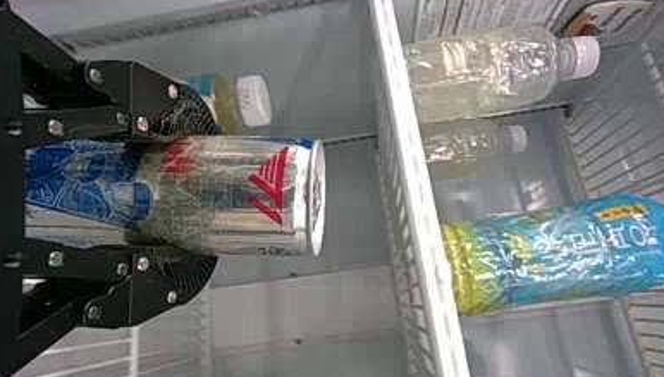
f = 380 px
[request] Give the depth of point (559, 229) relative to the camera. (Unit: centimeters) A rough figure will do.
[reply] 24
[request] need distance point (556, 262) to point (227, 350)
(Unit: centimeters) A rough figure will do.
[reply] 45
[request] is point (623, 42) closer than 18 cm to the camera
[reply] Nope
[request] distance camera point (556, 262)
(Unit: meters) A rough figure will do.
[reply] 0.23
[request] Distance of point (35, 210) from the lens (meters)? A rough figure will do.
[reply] 0.16
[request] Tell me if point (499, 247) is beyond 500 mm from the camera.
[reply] Nope
